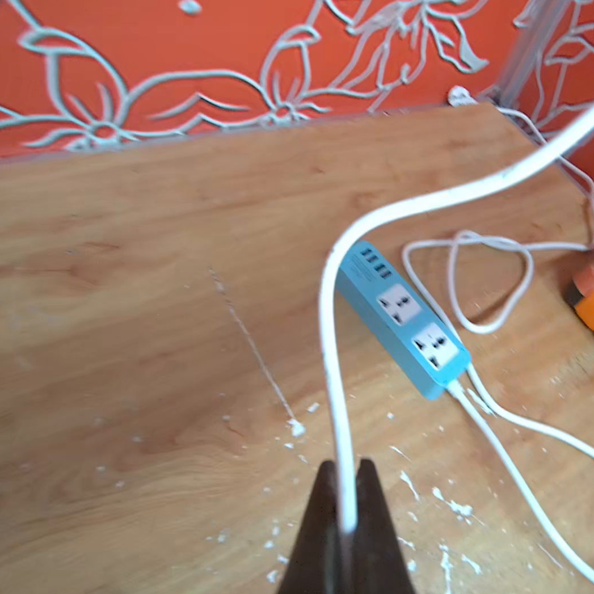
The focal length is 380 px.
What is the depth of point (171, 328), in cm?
34.6
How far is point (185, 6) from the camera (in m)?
0.418
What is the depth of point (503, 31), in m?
0.671
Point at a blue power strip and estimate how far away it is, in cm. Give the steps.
Pixel: (404, 323)
Edge pixels: (377, 338), (421, 298)
Span in pixels = √((421 − 377)² + (338 − 298)²) = 59 px
Real span ≈ 5.7 cm
Distance from the camera = focal length × real span ÷ span in pixels = 380 × 5.7 ÷ 59 = 36.7 cm
